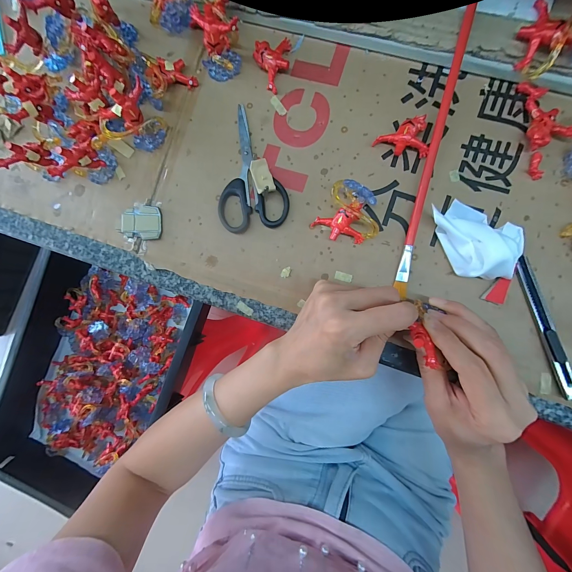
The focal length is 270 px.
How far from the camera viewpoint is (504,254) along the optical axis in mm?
207

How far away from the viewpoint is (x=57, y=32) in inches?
10.93

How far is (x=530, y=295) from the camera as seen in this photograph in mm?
229

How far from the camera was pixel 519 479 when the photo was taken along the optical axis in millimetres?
864

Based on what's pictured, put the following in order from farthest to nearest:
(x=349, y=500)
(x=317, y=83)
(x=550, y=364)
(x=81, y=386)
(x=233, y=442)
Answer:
1. (x=81, y=386)
2. (x=233, y=442)
3. (x=349, y=500)
4. (x=317, y=83)
5. (x=550, y=364)

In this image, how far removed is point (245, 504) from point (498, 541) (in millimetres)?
247

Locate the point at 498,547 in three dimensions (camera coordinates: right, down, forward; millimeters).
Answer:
(178, 218, 223)

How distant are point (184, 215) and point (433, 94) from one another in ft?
0.874

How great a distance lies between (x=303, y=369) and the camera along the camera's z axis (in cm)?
22.2

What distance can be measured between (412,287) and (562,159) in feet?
0.556

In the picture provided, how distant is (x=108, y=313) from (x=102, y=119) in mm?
402

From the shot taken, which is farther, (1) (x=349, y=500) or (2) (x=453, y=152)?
(1) (x=349, y=500)

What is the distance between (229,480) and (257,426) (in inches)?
3.17

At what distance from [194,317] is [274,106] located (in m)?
0.314

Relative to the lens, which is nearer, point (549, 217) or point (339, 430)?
point (549, 217)

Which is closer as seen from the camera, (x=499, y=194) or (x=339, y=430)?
(x=499, y=194)

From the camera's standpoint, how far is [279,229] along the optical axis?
0.263 meters

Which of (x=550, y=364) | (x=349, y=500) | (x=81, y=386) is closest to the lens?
(x=550, y=364)

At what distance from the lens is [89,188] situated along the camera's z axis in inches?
11.43

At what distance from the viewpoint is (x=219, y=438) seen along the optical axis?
0.283 meters

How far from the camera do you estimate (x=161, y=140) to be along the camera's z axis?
0.903 feet

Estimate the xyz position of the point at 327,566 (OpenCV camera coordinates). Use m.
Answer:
(0.037, 0.252, 0.240)

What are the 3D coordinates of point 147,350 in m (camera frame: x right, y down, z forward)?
(-0.255, 0.118, 0.493)
